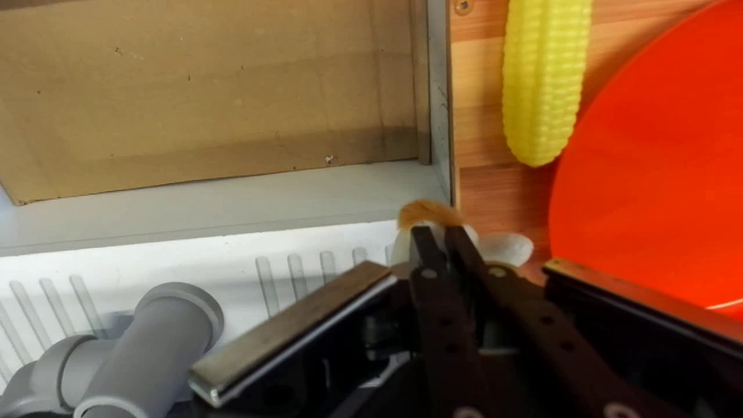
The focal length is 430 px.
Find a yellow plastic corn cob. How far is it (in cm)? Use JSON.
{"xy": [543, 83], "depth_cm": 16.9}
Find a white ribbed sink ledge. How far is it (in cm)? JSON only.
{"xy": [234, 261], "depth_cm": 24.4}
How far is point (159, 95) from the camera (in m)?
0.300
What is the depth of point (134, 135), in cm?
31.3
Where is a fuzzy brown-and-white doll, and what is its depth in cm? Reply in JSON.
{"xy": [428, 213], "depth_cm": 17.5}
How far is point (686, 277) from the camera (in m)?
0.216
